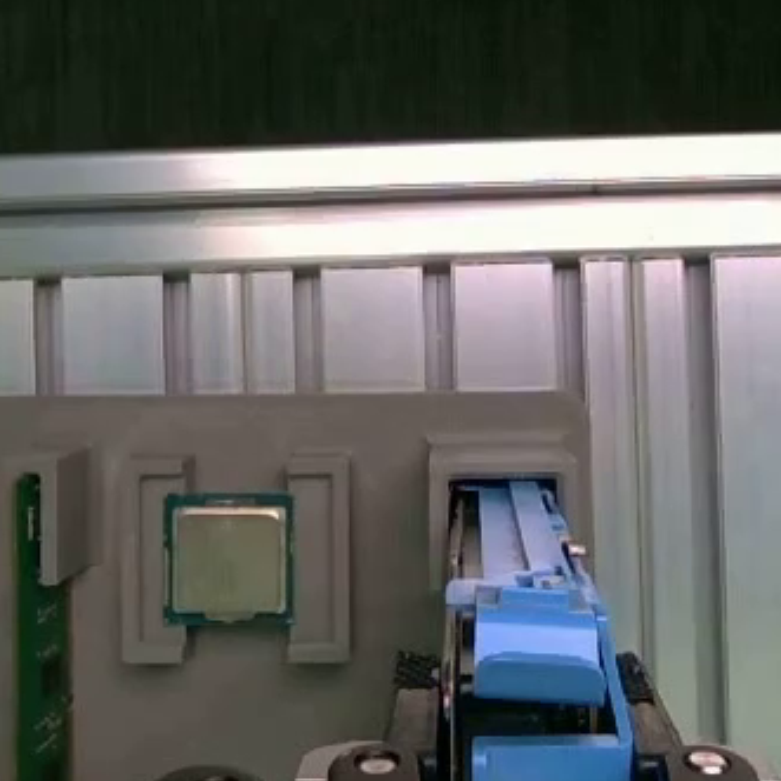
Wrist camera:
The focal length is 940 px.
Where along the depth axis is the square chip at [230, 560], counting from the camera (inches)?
approx. 10.3 in
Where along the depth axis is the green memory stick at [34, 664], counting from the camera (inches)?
approx. 10.0 in
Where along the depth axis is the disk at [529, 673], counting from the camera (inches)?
approx. 5.1 in
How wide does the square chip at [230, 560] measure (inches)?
approx. 1.4 in
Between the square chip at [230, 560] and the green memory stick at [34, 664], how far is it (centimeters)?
approx. 5.9 cm
